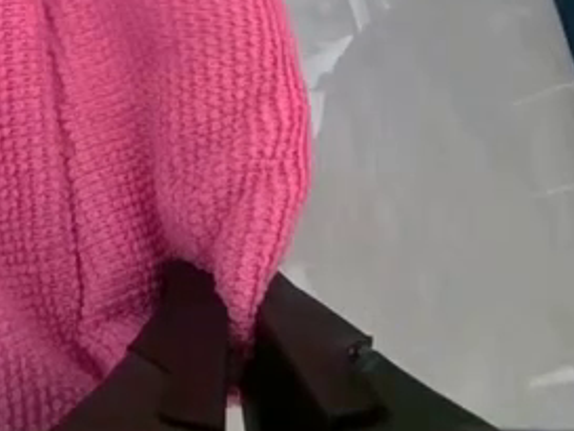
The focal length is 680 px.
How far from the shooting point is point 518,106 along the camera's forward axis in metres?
0.252

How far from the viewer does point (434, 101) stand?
209 mm

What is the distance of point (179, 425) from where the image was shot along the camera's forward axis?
5.9 cm

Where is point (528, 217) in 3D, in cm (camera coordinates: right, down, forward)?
(7.6, 0.0, 23.7)

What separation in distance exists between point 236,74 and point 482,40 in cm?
16.8

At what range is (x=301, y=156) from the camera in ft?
0.329

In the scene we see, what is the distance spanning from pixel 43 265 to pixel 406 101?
0.125m

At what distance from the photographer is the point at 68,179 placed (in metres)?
0.105

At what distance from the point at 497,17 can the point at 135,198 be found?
194 mm

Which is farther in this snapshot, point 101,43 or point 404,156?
point 404,156

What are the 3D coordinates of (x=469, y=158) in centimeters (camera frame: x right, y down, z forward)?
(5.3, -1.7, 21.7)

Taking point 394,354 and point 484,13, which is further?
point 484,13

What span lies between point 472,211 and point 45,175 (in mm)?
141

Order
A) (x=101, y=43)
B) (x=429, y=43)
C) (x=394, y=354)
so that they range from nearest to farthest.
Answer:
(x=101, y=43) → (x=394, y=354) → (x=429, y=43)

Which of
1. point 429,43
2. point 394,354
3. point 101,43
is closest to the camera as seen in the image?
point 101,43

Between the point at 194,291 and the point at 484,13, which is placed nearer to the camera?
the point at 194,291

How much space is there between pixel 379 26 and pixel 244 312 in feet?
0.426

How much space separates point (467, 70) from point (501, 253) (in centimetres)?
5.9

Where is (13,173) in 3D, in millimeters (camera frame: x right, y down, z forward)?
(-43, -7, 101)

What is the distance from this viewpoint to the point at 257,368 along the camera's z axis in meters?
0.086

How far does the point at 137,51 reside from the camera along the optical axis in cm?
10.2

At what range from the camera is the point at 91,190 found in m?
0.103

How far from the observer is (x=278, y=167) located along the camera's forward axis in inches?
3.83
